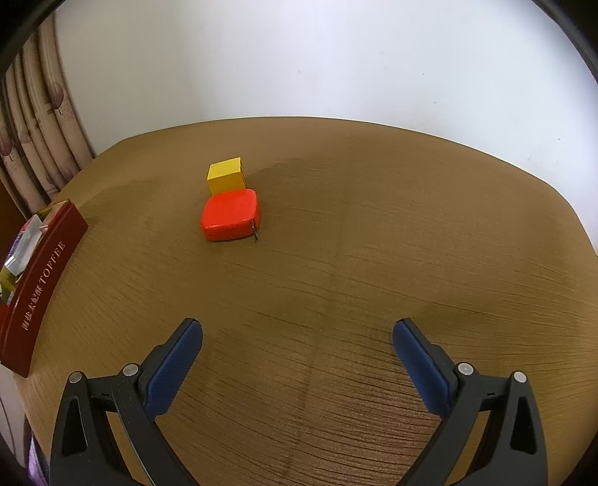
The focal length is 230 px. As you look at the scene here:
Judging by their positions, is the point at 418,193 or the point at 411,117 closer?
the point at 418,193

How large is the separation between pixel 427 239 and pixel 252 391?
0.159m

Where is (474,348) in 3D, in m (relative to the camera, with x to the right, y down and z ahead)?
(0.110, 0.057, 0.100)

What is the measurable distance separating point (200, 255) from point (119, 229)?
0.427 feet

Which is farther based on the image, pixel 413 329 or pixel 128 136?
pixel 128 136

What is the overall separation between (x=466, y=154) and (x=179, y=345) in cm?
39.0

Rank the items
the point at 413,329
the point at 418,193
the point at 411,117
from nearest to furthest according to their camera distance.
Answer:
the point at 413,329 < the point at 418,193 < the point at 411,117

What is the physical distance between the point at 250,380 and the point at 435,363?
9.0cm

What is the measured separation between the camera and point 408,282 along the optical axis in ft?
0.443

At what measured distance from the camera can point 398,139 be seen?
26.3 cm

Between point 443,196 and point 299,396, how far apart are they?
0.693 ft

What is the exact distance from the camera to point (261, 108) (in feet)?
1.084

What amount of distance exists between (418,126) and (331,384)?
0.341 metres

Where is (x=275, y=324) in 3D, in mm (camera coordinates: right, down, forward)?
(-12, 39, 127)

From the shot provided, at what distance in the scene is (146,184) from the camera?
25.1 centimetres

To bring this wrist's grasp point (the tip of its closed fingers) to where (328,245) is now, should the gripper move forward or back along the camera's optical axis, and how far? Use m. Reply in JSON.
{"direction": "forward", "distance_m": 0.030}

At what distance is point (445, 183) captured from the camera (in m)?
0.199

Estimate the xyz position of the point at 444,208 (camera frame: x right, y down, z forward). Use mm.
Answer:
(136, -43, 175)

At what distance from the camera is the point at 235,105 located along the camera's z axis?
1.102 ft

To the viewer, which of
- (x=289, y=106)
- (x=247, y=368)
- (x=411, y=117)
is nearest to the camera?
(x=247, y=368)

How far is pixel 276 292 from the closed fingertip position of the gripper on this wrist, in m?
0.022

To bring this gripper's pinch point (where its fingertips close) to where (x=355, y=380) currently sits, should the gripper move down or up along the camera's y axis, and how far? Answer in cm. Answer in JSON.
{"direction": "down", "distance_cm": 2.8}

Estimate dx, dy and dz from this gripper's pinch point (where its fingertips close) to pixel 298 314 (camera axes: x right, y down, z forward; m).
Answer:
(0.000, -0.002, 0.000)

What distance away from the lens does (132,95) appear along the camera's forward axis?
35.3 cm

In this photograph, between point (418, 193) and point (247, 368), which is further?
point (418, 193)

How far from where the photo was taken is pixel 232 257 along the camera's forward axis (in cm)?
16.0

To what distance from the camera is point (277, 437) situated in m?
0.087
